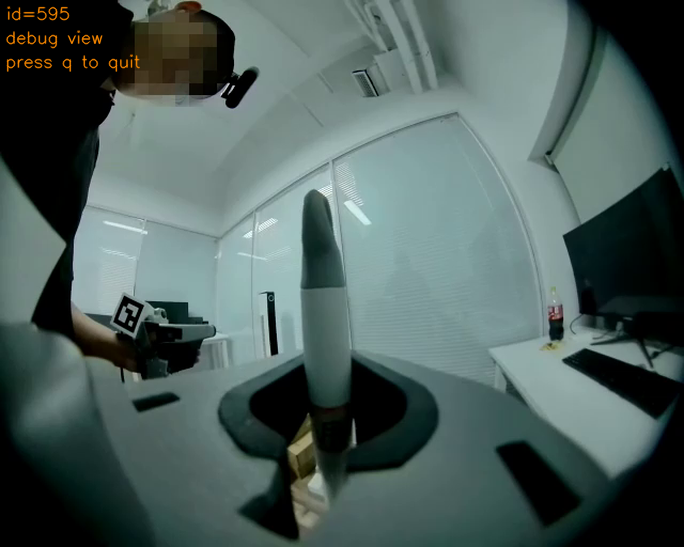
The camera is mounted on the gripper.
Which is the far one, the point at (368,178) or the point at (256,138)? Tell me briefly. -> The point at (256,138), by depth.
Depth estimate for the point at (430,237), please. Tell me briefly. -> It's roughly 85.1 centimetres from the lens.
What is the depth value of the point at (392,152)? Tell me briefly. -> Roughly 100.9 centimetres from the viewpoint.
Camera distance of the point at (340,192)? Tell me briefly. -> Depth: 121.6 centimetres.
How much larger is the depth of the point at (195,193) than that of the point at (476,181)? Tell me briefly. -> Just about 140.9 centimetres.
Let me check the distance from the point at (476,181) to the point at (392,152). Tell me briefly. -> That's roughly 62.2 centimetres.
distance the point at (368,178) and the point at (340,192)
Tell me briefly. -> About 25.3 centimetres apart.
